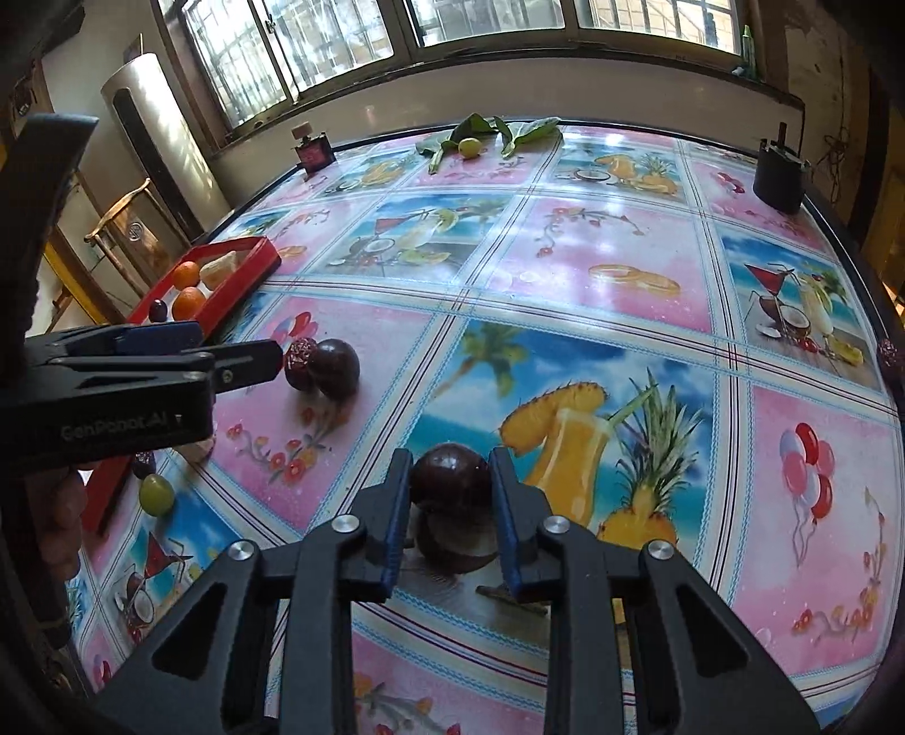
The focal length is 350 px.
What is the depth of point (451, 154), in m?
0.352
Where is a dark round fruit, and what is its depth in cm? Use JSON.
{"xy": [449, 481], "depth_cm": 10.4}
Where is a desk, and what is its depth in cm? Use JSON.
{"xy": [594, 271], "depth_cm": 17.7}
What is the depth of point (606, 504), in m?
0.108
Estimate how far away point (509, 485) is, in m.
0.092
